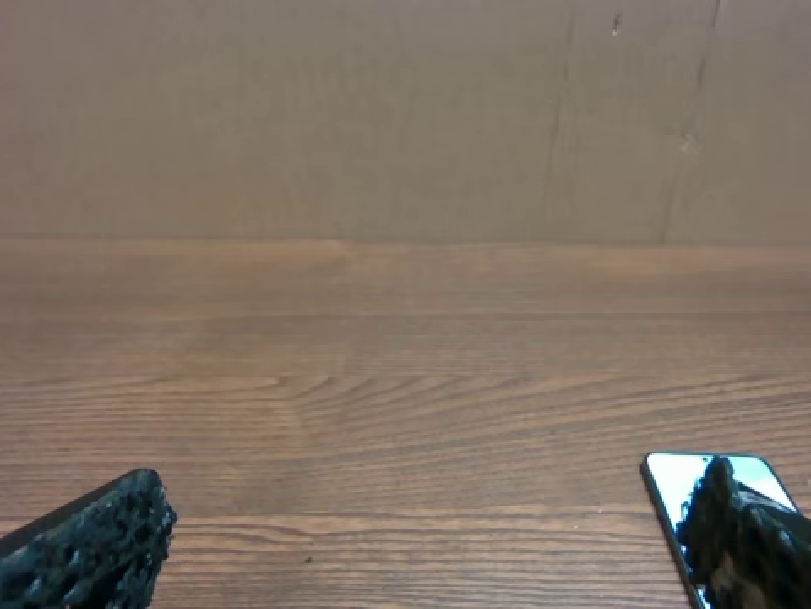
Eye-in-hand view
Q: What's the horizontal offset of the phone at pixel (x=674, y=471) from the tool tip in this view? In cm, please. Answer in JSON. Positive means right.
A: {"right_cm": 14.1}
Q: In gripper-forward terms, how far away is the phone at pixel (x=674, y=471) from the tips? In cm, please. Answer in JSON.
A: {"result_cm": 17.6}
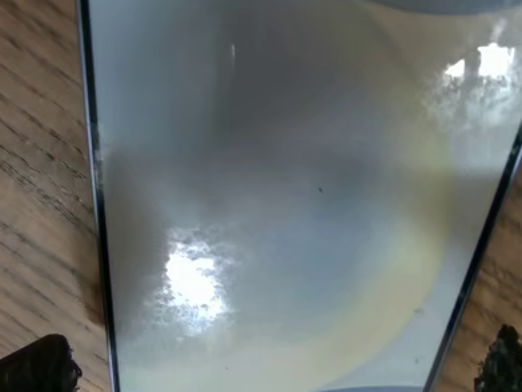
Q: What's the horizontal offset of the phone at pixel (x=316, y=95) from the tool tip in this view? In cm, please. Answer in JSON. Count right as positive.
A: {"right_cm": 0.6}
